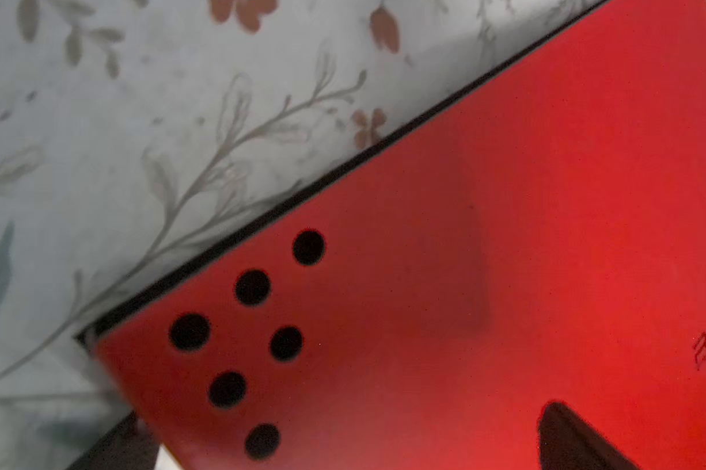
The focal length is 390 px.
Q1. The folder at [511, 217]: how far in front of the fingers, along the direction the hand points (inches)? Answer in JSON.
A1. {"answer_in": 1.7}

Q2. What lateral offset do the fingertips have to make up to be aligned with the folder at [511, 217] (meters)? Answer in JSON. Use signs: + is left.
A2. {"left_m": -0.052}

